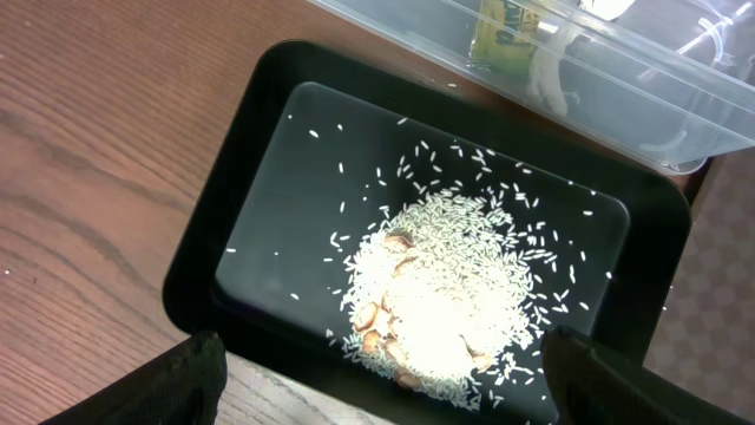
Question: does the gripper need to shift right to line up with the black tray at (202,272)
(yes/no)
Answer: No

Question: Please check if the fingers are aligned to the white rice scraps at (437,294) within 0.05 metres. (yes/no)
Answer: No

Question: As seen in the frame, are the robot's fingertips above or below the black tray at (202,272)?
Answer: Below

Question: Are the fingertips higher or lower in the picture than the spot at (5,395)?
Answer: Higher

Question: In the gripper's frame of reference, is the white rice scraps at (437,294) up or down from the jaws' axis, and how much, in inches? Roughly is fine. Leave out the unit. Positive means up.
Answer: -3

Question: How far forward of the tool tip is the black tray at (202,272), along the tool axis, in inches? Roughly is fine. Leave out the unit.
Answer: 5

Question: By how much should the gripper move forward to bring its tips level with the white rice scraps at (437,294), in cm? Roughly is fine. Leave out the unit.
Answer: 13

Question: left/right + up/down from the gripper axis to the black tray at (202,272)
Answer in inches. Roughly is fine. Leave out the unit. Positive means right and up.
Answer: (-5, -3)

